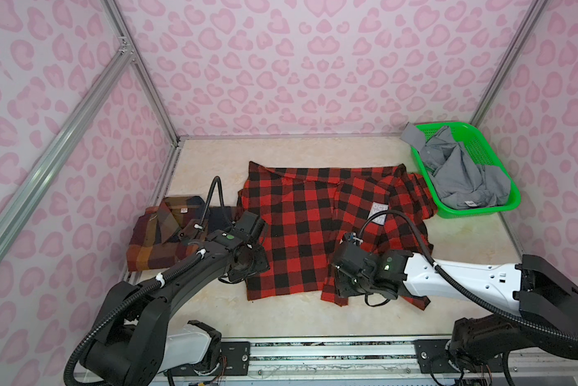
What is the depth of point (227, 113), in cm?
118.0
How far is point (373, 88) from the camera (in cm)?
110.4
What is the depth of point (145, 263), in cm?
87.1
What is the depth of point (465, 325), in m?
0.659
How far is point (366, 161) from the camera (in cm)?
115.4
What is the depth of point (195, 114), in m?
1.181
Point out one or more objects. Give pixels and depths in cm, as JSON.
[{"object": "grey shirt", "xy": [463, 182], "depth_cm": 104.0}]
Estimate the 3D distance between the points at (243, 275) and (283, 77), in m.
0.653
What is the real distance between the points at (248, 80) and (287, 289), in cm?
68.9
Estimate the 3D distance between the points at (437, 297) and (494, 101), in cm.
71.4
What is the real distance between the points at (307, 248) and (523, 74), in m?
0.868
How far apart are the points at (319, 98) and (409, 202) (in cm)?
48.3
